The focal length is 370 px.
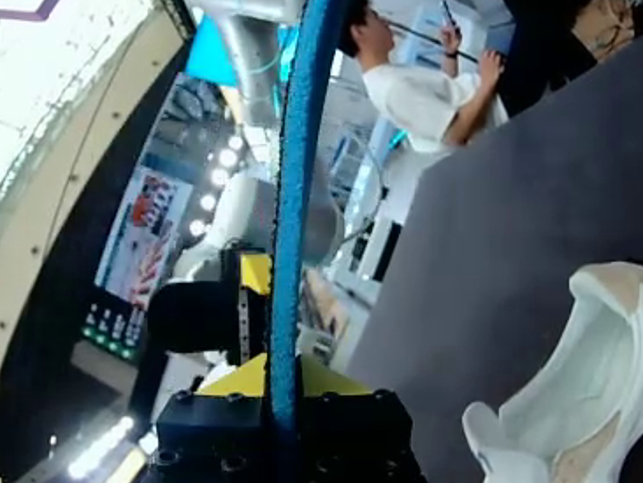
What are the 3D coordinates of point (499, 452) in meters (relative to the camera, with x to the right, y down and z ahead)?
(0.092, 0.107, 0.151)

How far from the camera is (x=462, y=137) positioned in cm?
110.7

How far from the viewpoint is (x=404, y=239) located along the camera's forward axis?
1049 mm

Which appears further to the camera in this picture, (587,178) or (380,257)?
(380,257)

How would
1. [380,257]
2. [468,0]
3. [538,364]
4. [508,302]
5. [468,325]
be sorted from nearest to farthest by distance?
[538,364] → [508,302] → [468,325] → [468,0] → [380,257]

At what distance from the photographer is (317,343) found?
269.3 centimetres

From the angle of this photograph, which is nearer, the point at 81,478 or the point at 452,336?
the point at 452,336

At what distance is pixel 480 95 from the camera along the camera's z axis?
3.585 feet

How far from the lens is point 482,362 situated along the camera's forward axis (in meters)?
0.447

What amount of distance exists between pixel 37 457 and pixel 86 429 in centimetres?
118.5

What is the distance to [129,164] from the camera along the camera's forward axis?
5629mm

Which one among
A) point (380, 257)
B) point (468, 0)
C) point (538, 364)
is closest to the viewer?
point (538, 364)

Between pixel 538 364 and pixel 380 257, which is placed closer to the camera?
pixel 538 364

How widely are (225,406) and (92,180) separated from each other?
616.1 centimetres

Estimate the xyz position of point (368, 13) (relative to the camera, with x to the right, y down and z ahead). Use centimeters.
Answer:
(18.6, -81.2, 114.9)

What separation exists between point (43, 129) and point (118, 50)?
5.554 ft

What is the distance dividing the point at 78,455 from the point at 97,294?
278.3 centimetres

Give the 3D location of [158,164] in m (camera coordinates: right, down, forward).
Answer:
(-2.703, -1.274, 5.693)

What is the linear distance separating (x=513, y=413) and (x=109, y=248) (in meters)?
6.402

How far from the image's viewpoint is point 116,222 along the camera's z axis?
18.130 feet

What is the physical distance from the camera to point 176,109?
18.935 ft

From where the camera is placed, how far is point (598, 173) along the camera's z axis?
0.329 m

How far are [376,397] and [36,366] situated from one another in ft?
21.772
